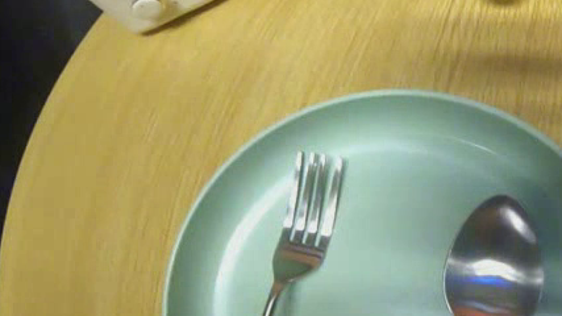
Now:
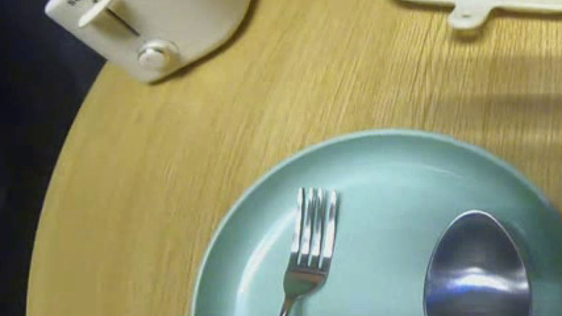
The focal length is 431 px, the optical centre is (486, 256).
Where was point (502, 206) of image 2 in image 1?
[533, 186]
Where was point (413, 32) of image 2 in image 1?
out of view
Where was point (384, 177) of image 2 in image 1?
[399, 145]
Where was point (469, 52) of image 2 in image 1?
[504, 15]
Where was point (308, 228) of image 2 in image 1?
[306, 201]
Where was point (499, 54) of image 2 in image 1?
[537, 21]
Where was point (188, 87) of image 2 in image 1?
[183, 38]
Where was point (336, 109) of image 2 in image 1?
[347, 66]
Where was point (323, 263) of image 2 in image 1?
[320, 243]
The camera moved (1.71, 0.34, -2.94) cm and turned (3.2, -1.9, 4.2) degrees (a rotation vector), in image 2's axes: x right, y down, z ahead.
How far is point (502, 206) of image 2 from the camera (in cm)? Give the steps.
Same point in image 1: (533, 186)
Lens distortion: too large to triangulate
Depth by eye ≈ 20.8 cm
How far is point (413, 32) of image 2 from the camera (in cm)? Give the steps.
Same point in image 1: out of view, so can't triangulate
Depth by eye ≈ 25.2 cm
